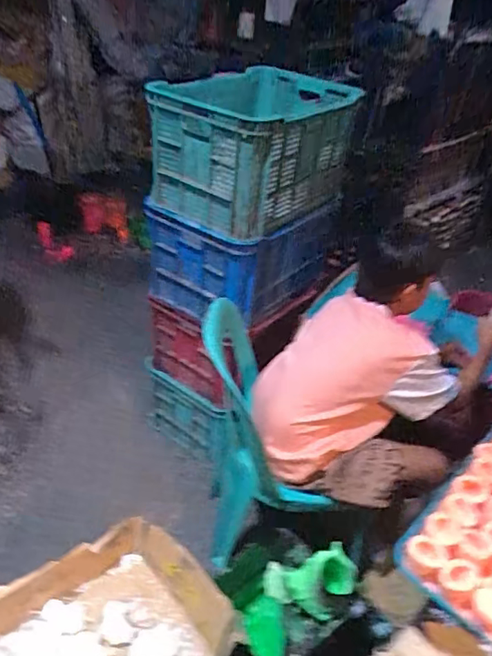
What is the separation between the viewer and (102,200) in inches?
108.95

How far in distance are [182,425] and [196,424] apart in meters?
0.061

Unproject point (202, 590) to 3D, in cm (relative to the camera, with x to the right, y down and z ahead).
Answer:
(-8.3, 49.7, 98.1)

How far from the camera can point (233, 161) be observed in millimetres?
1103

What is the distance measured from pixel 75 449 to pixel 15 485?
0.700ft

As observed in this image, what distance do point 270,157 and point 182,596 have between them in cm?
94.4

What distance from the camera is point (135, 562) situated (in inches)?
42.34

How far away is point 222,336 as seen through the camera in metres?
1.329

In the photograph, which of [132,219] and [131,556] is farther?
[132,219]

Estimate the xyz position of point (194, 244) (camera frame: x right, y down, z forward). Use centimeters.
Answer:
(-12.9, -20.8, 129.4)

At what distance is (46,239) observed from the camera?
2575 millimetres

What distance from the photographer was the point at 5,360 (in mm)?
1889

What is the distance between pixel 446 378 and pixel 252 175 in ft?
2.052

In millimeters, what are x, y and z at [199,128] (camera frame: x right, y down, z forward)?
(-99, -424, 1099)

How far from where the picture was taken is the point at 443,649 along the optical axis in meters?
0.682

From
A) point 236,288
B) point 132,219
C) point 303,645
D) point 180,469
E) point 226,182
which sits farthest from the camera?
point 132,219

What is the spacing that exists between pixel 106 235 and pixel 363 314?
5.701 ft

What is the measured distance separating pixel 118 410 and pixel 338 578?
3.241ft

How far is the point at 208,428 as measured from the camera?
155.9cm

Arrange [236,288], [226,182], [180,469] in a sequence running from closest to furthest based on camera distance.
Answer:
1. [226,182]
2. [236,288]
3. [180,469]

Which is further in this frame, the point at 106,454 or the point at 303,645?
the point at 106,454

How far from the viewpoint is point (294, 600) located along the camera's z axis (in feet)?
3.432

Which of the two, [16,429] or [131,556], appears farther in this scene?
[16,429]
